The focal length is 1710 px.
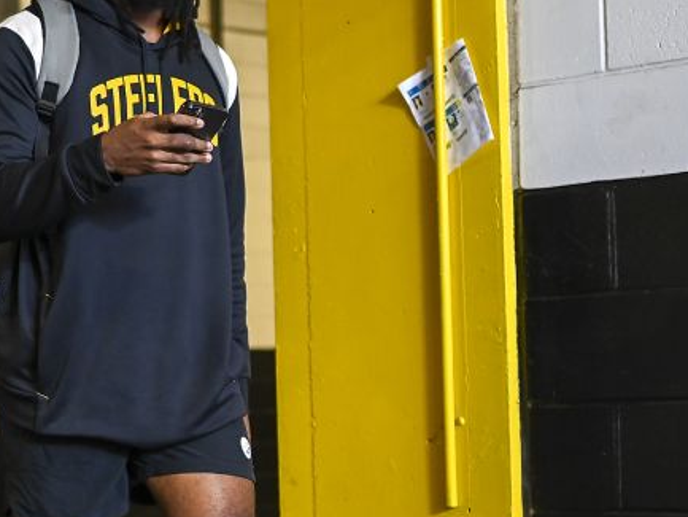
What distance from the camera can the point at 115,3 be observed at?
9.07 feet

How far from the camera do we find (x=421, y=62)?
321 cm

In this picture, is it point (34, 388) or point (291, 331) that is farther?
point (291, 331)

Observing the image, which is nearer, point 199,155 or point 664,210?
point 199,155

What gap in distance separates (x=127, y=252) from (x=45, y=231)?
0.44ft

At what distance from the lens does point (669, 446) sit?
2964mm

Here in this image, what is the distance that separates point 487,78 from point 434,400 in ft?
1.93

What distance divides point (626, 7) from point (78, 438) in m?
1.22

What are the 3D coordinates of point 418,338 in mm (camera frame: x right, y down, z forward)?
(137, 147, 3185)

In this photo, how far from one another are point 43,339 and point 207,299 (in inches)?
10.6

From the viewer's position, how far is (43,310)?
8.79 feet

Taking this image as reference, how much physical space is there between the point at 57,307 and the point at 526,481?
97 cm

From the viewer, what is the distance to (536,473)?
3.11 metres

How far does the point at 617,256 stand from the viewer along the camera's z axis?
3.04m

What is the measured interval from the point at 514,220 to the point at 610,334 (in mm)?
281

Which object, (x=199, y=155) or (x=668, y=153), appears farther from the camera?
(x=668, y=153)

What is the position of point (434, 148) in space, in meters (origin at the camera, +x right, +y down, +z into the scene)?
(0.16, -0.20, 3.19)

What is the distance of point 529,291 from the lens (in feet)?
10.3

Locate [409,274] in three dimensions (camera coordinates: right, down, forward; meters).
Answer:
(0.12, 0.03, 3.20)

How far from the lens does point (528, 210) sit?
10.4 feet

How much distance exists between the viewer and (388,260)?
3.24 metres
